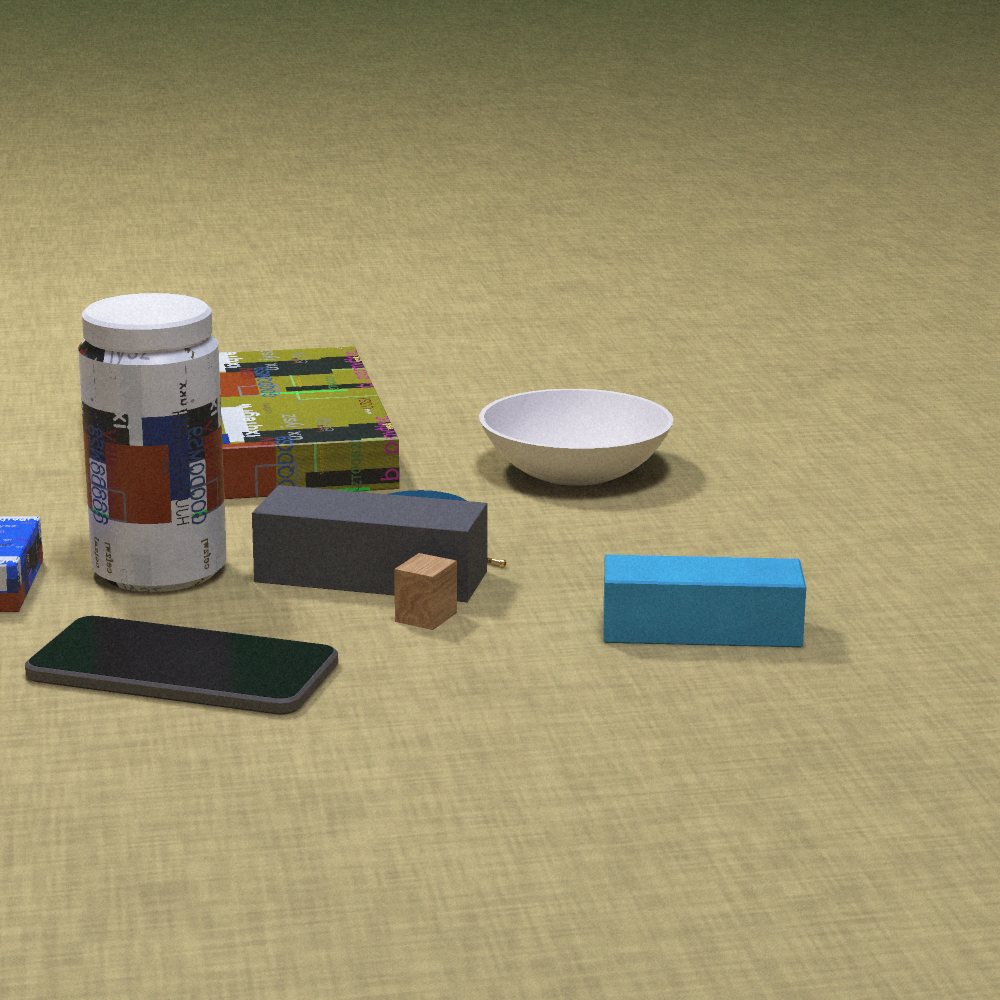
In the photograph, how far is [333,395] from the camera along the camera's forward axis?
1.392 meters

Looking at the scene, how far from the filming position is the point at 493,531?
4.129 ft

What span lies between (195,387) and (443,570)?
160 millimetres

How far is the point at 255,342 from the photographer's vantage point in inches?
63.89

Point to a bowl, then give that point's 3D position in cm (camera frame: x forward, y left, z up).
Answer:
(575, 429), at (139.4, -4.8, 4.5)

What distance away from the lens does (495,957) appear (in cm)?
83.3

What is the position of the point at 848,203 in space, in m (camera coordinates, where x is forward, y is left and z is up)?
(2.084, -0.331, 0.281)

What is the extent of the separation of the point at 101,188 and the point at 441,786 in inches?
50.75

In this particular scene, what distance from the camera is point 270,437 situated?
131.2cm

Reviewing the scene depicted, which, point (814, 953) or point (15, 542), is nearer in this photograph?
point (814, 953)

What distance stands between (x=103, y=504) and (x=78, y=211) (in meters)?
0.933

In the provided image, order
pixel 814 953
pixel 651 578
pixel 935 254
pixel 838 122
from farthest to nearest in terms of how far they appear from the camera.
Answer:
pixel 838 122, pixel 935 254, pixel 651 578, pixel 814 953

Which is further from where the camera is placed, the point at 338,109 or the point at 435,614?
the point at 338,109

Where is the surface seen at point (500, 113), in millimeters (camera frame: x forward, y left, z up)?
(2523, -1, 444)

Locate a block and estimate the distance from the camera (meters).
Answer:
[704,601], 1.100 meters

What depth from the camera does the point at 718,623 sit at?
1.103m

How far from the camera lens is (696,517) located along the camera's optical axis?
1.282 m

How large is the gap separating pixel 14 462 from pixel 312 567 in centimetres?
28.6

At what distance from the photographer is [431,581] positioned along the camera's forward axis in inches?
43.93
